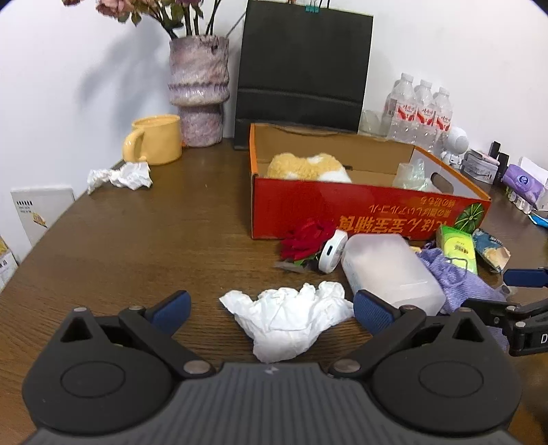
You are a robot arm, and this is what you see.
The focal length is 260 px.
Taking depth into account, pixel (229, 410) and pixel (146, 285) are 0.189 m apart.
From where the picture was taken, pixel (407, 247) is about 0.207 m away.
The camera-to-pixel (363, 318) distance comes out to 0.120 m.
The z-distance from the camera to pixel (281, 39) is 0.392 m.
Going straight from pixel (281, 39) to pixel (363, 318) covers 0.493 m.
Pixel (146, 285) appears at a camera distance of 0.203 m.
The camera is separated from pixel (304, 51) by 0.405 m.
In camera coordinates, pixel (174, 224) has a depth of 0.278 m.
